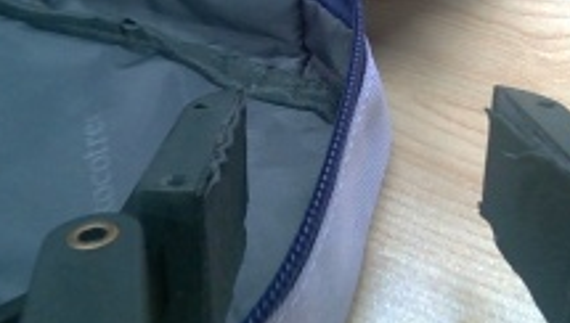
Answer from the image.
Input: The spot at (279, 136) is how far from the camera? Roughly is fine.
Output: 16 centimeters
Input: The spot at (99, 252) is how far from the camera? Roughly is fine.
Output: 7 centimeters
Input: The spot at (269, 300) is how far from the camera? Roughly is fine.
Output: 9 centimeters
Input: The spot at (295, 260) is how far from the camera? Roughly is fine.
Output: 9 centimeters
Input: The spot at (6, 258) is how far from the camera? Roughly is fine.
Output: 15 centimeters
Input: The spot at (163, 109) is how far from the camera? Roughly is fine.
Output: 17 centimeters
